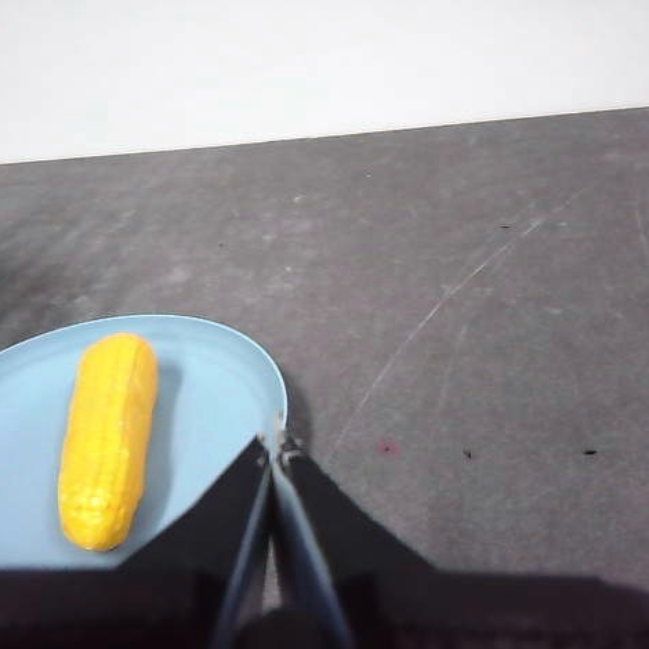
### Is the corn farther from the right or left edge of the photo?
right

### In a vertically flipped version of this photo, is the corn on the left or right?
left

